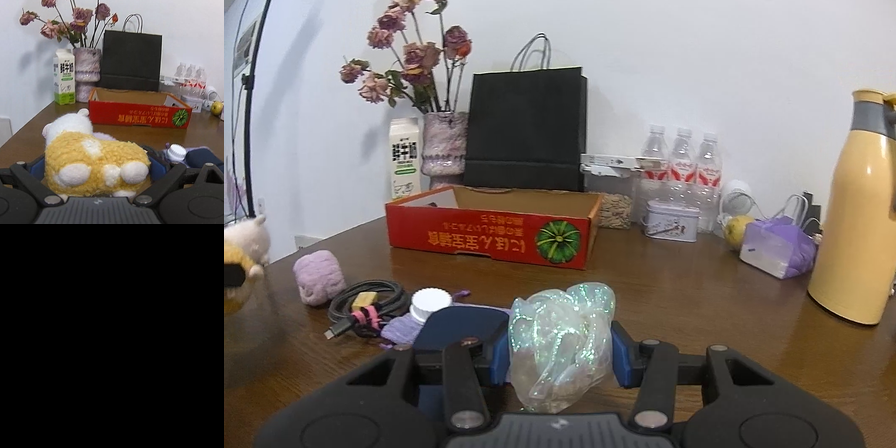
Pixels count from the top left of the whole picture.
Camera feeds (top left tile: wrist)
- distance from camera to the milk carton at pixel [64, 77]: 23.6 inches
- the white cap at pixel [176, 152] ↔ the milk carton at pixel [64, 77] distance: 19.4 inches
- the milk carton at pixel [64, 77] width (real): 3.4 inches
